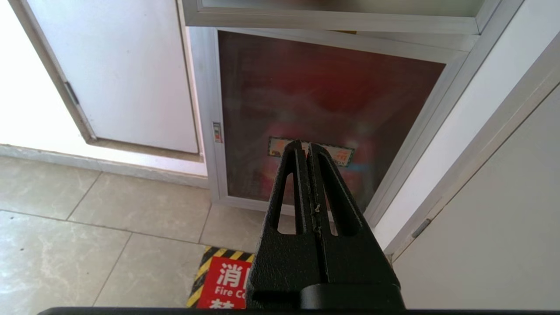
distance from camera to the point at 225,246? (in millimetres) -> Approximately 1205mm.
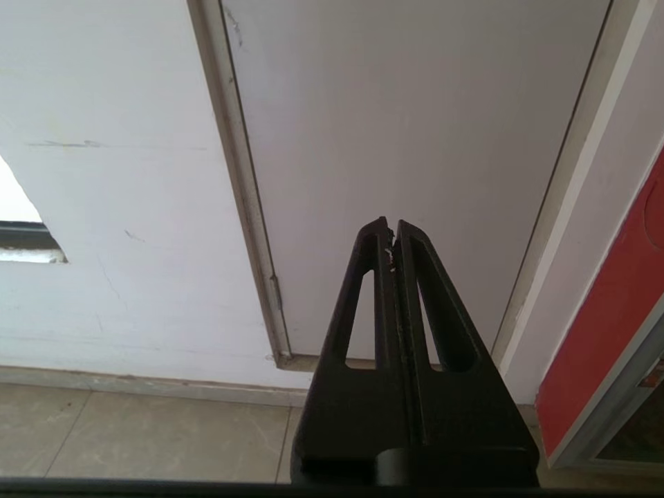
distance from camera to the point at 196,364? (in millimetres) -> Approximately 1153mm.
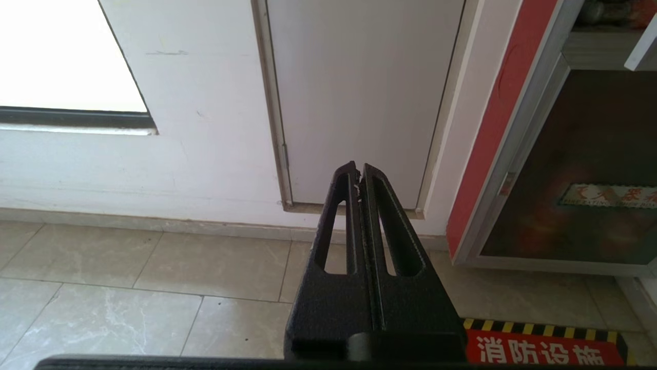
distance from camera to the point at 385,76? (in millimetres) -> Approximately 945mm.
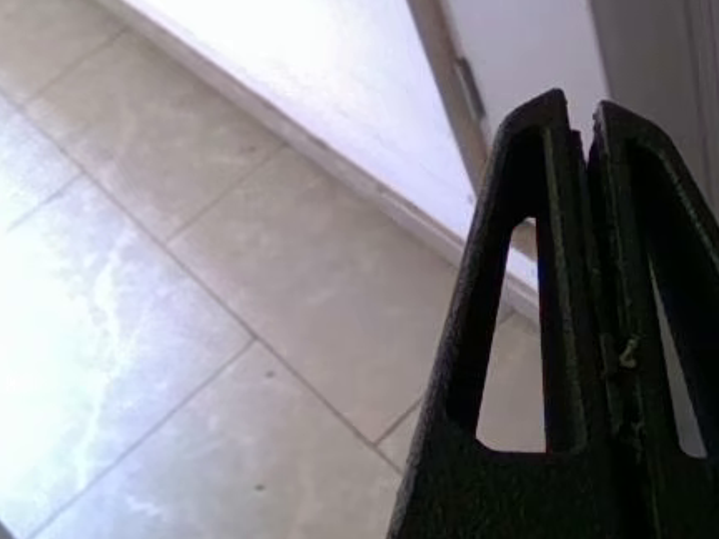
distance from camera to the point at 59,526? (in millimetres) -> Approximately 1632mm.
